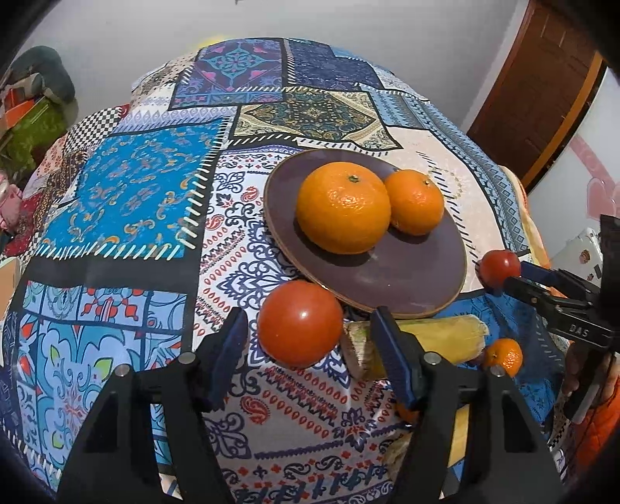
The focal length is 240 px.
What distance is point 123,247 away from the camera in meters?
0.146

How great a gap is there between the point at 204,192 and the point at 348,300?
0.150 meters

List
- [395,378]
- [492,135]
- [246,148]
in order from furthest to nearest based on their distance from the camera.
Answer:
1. [492,135]
2. [246,148]
3. [395,378]

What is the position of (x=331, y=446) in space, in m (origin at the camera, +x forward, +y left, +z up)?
(0.098, -0.011, -0.108)

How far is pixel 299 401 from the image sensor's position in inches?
4.44

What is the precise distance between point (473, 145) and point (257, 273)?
16.73 inches

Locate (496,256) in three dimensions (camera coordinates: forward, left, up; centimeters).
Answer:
(18.6, -18.8, -0.6)

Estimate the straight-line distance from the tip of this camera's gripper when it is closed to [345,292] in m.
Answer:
0.030

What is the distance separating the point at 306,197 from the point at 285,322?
0.263 feet

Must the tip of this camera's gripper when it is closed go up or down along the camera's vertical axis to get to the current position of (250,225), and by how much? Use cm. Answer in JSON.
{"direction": "up", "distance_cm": 5.4}

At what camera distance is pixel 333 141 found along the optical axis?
11.32 inches

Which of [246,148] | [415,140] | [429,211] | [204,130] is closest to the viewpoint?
[429,211]

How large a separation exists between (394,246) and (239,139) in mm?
217

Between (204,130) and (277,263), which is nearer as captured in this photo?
(277,263)

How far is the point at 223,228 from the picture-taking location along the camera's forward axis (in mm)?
175

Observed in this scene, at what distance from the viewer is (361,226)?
0.144m

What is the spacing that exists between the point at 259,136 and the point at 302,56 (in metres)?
0.328

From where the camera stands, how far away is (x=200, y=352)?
0.251 feet

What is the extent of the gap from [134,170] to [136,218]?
8.6 centimetres

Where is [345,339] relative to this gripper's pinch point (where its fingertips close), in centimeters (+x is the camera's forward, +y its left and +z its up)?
(-0.6, -2.0, -1.4)

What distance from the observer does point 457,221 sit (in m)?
0.241

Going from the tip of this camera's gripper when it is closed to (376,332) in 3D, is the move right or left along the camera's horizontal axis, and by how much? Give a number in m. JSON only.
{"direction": "right", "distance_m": 0.031}

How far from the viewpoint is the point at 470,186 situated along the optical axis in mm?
261

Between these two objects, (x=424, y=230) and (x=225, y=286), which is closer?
(x=225, y=286)

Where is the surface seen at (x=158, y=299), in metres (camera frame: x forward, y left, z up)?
(0.129, 0.099, -0.032)

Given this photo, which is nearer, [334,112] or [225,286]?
[225,286]

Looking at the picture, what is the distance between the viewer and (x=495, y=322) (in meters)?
0.174
